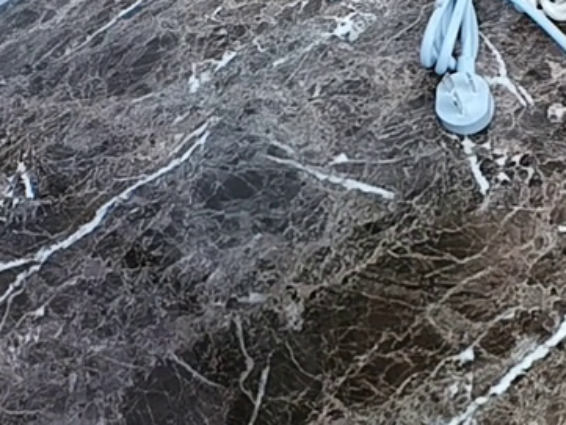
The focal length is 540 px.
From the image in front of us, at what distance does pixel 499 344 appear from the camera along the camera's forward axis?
26.3cm

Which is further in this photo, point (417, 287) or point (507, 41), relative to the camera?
point (507, 41)

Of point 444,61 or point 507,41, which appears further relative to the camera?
point 507,41

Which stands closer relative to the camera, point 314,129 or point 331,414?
point 331,414

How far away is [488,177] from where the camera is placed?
0.303 m

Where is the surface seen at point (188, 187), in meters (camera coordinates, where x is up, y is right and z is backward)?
(0.016, -0.061, -0.345)

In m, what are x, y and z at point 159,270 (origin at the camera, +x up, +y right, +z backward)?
(-0.035, -0.076, -0.325)

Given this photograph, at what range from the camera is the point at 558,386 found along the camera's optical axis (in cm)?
24.5

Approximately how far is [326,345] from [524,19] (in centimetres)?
26.9

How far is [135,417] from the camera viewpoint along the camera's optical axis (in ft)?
0.951

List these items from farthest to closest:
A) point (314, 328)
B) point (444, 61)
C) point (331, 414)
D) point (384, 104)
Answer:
point (384, 104), point (444, 61), point (314, 328), point (331, 414)

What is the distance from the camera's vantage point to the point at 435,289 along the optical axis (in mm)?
283

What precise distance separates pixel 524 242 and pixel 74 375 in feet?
0.923

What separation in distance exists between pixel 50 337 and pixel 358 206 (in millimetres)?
214

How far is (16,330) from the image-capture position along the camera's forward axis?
331 millimetres

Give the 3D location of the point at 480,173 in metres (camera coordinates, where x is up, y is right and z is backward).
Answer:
(0.024, 0.117, -0.305)

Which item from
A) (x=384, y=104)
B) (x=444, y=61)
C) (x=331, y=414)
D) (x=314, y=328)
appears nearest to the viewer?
(x=331, y=414)

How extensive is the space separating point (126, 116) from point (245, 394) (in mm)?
218

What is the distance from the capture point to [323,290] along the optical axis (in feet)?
0.974

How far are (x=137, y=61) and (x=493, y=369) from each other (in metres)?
0.335

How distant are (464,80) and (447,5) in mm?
54

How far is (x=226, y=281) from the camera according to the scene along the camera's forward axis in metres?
0.312

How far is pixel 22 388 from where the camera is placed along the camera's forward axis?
1.028 ft
